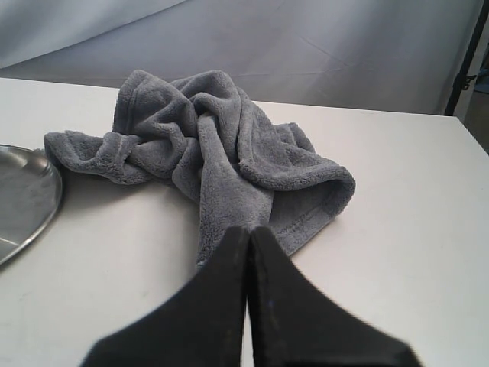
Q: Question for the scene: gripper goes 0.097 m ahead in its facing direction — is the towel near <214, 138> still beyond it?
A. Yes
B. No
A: A
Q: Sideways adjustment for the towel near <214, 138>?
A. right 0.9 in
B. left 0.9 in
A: B
